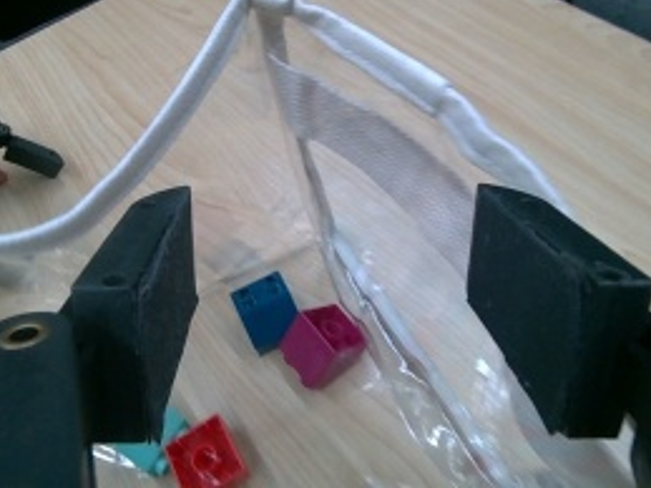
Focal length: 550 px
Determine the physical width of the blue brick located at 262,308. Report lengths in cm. About 2.9 centimeters, judging by the image.
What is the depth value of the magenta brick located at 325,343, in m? I'd say 0.287 meters.
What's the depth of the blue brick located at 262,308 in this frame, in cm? The camera is 30.5 centimeters from the blue brick located at 262,308.
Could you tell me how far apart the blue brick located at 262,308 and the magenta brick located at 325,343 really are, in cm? Around 4.1 centimeters, point to point.
